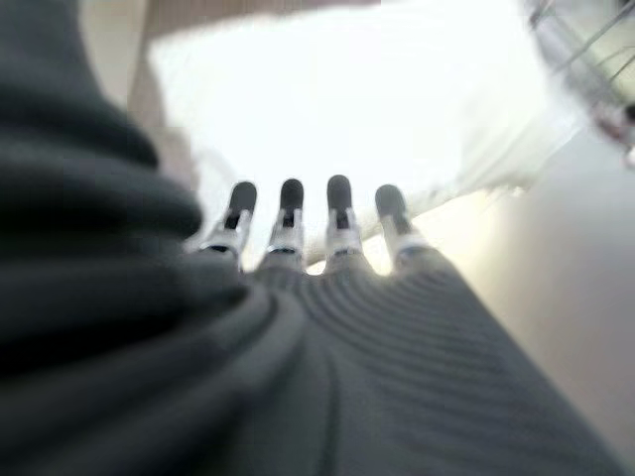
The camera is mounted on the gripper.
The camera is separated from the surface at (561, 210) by 669 mm.
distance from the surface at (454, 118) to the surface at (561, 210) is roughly 443 mm
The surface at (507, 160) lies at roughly 522 mm from the camera.
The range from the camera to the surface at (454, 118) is 449 mm.
